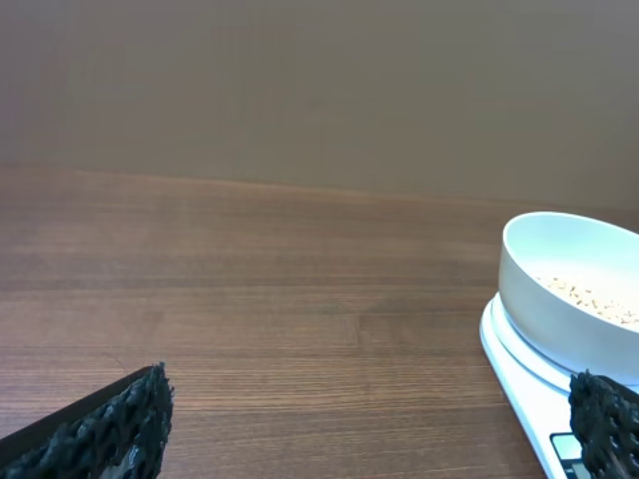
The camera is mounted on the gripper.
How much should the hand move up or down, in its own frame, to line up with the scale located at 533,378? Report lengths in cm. 15.7cm down
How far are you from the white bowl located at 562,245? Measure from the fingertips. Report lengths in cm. 35.0cm
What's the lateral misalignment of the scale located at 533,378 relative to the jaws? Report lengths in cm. 11.0cm right
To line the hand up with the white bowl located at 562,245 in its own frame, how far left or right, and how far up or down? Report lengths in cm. 16.7cm right, 10.9cm down
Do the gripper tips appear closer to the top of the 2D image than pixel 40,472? yes
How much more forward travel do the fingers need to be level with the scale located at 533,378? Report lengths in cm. 16.7cm
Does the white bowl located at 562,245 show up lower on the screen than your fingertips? no
